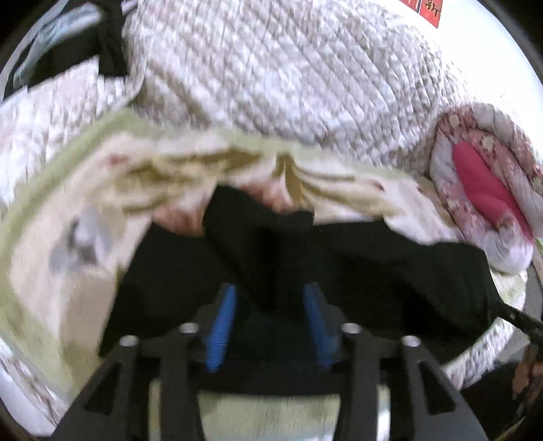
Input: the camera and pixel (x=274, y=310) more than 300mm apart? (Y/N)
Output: N
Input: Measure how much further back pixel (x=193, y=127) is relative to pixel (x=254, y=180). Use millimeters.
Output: approx. 102mm
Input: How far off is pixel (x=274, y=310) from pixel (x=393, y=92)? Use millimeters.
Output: approx. 543mm
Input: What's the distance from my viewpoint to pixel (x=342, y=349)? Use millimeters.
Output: approx. 69mm
